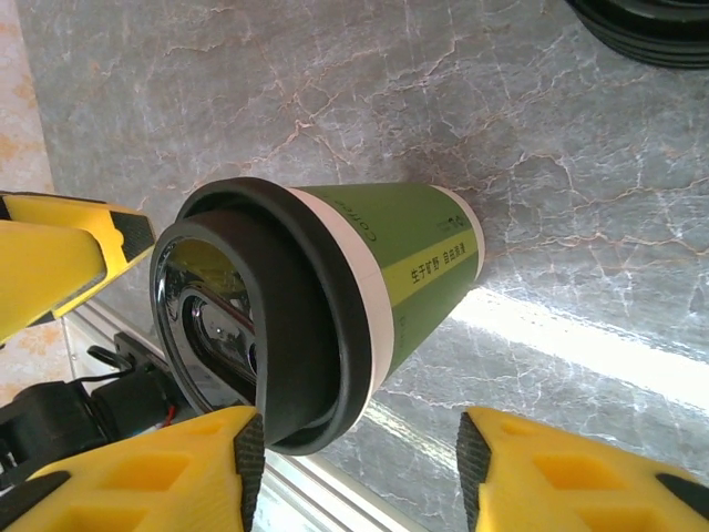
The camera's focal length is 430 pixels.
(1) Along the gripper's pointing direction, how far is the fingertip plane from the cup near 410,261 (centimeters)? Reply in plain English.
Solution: Depth-wise, along the approach, the cup near 410,261 lies in front of the fingers by 5.5 centimeters.
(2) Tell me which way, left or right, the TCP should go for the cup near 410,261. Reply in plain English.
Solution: To grasp the cup near 410,261, the jaws have to slide right.
